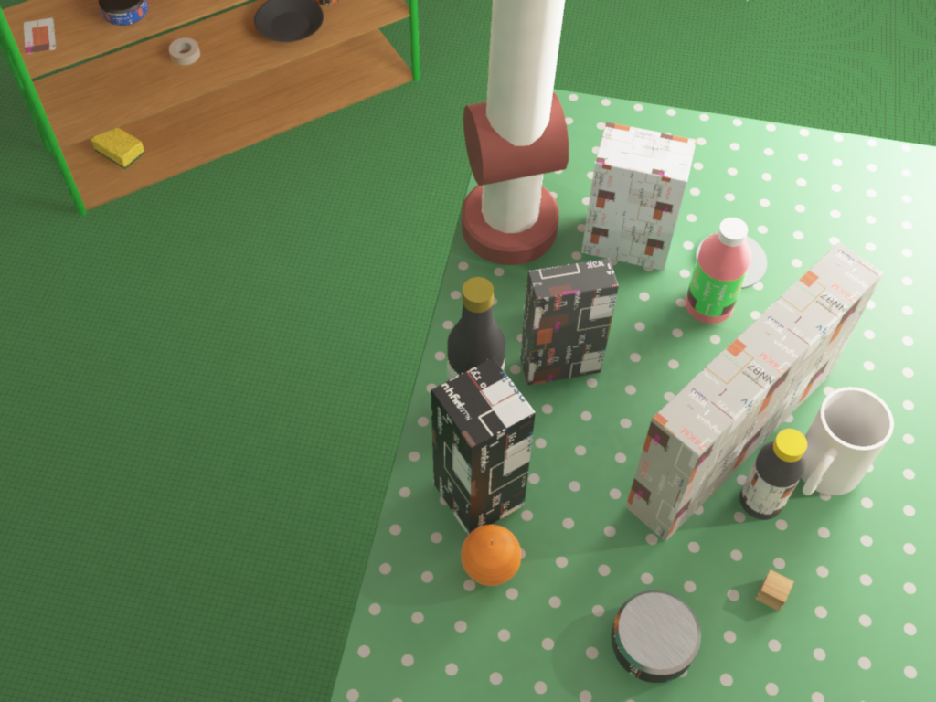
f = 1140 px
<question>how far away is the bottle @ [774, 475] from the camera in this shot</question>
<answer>1.14 m</answer>
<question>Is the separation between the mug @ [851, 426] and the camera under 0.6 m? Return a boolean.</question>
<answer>false</answer>
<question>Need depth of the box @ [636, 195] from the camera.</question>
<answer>1.29 m</answer>
